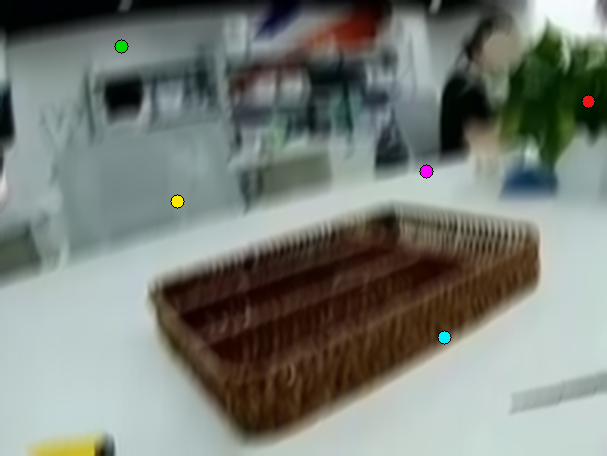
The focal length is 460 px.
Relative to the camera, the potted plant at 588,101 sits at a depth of 65.5 centimeters.
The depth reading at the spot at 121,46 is 486.7 centimeters.
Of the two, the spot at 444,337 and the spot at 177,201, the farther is the spot at 177,201.
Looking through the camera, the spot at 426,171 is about 125.0 centimeters away.
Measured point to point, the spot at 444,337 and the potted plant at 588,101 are 56.2 centimeters apart.
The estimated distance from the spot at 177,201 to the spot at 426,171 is 67.4 centimeters.
